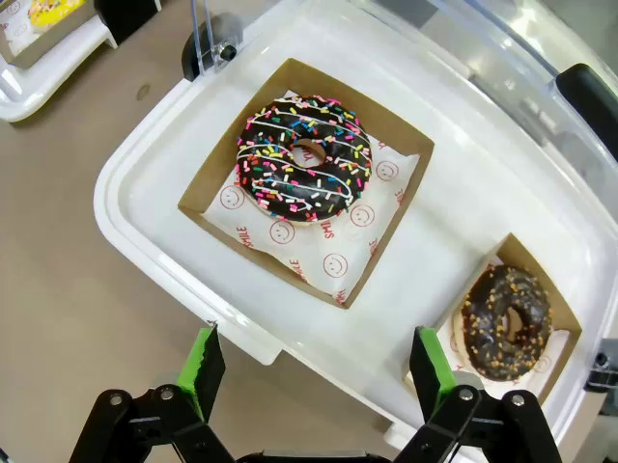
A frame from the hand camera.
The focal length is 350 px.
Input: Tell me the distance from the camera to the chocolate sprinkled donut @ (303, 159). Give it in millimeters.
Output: 243 mm
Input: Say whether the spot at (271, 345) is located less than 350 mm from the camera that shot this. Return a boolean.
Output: true
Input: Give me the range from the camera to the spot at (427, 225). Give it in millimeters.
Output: 265 mm
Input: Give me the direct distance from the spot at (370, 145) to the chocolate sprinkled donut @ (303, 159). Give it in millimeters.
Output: 53 mm
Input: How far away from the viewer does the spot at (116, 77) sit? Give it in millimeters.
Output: 257 mm
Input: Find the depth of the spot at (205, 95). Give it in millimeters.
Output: 240 mm
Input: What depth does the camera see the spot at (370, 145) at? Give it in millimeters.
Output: 255 mm
